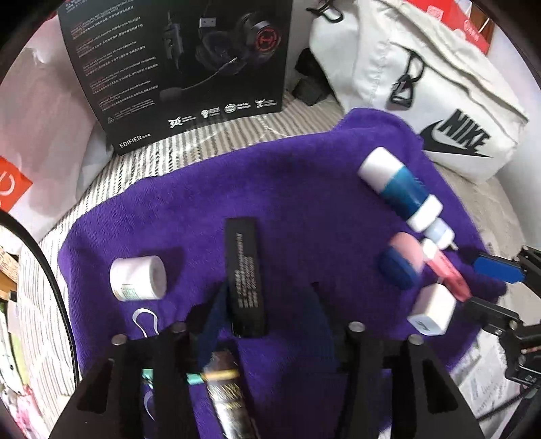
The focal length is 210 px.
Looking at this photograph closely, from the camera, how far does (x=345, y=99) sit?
0.669 ft

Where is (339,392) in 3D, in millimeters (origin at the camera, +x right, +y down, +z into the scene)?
(48, 104, 102)

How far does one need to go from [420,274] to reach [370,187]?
0.089m

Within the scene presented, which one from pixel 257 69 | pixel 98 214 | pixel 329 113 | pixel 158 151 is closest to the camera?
pixel 98 214

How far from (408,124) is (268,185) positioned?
173mm

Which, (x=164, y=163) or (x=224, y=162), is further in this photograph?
(x=164, y=163)

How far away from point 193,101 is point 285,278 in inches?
7.58

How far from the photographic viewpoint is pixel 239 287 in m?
0.120

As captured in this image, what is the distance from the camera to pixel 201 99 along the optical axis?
0.571ft

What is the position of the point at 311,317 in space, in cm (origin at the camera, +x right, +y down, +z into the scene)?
(2.8, 5.4, 12.4)

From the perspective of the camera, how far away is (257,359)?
112 millimetres

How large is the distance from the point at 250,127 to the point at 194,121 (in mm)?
63

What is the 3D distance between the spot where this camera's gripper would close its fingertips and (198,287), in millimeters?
45

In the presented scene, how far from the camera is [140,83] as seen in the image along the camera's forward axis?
128 millimetres

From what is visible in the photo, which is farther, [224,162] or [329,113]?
[329,113]

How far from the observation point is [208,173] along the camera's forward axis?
0.447 ft

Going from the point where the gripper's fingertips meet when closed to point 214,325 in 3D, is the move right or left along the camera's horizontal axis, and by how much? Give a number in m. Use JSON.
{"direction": "left", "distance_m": 0.024}

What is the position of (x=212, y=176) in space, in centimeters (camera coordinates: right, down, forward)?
(-3.9, -4.1, 13.9)

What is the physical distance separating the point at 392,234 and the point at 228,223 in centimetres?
13.1

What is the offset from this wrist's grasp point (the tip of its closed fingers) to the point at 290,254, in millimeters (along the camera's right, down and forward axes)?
(16, -21, 12)

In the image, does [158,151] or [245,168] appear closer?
[245,168]

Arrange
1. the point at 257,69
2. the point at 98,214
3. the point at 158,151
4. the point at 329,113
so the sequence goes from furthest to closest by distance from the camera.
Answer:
the point at 329,113 → the point at 158,151 → the point at 257,69 → the point at 98,214

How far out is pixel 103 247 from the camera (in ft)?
0.402

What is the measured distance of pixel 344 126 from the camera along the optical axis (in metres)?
0.179

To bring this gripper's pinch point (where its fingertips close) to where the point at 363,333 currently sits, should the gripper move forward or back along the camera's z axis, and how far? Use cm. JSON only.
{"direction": "back", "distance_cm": 6.1}

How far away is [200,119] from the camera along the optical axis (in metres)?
0.197

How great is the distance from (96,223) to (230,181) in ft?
0.362
